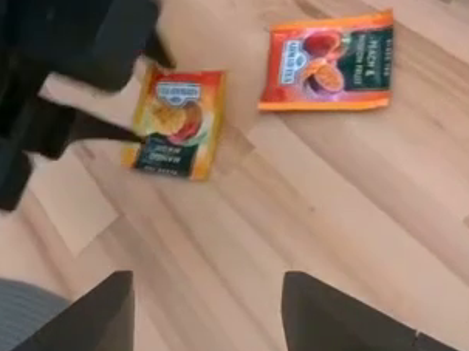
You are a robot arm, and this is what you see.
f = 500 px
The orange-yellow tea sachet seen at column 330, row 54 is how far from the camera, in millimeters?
Approx. 308 mm
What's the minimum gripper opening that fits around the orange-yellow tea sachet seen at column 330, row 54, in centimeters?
Approx. 7 cm
